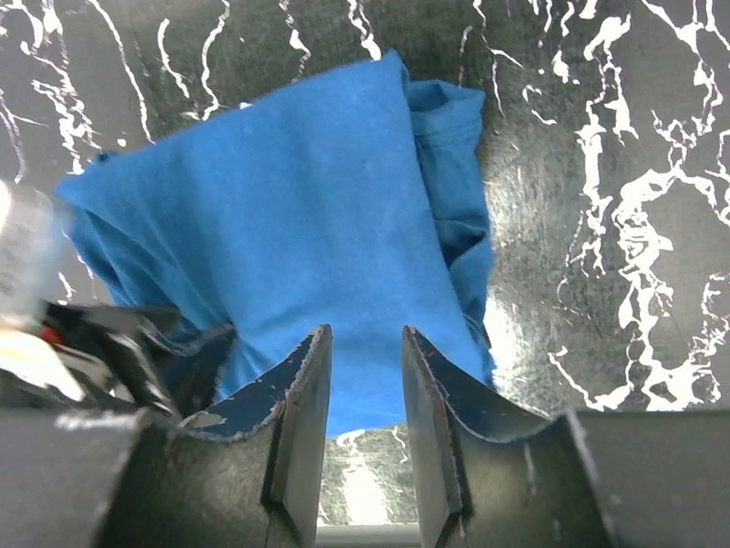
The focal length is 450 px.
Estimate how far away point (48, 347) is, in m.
0.15
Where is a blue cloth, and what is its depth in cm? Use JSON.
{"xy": [325, 202], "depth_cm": 22.2}
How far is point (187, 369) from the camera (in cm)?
21.8
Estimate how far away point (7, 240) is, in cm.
13.0
